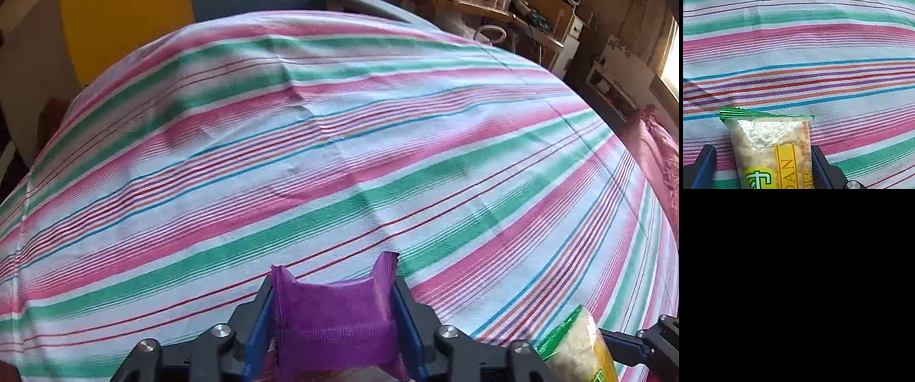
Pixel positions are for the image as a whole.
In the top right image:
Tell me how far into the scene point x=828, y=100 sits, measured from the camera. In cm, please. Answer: Approximately 14.8 centimeters.
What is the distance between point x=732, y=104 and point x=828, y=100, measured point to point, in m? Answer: Approximately 0.075 meters.
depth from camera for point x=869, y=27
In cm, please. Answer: Point x=869, y=27 sits about 18.0 centimeters away.
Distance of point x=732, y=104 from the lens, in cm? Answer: 13.2 centimeters from the camera.
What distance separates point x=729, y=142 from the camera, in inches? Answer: Depth: 4.9 inches.
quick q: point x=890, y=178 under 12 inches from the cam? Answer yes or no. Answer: Yes.
